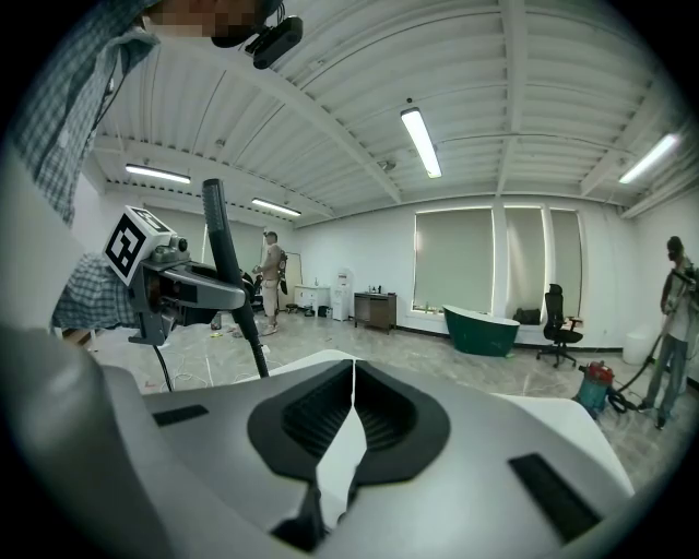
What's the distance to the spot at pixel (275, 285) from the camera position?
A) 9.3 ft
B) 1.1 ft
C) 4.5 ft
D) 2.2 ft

A

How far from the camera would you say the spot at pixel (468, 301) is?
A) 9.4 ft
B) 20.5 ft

A

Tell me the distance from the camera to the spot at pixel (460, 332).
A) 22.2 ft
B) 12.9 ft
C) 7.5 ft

C

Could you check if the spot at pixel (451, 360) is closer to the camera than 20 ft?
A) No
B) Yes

B

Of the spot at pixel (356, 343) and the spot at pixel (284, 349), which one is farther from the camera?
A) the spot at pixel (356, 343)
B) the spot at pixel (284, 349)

A

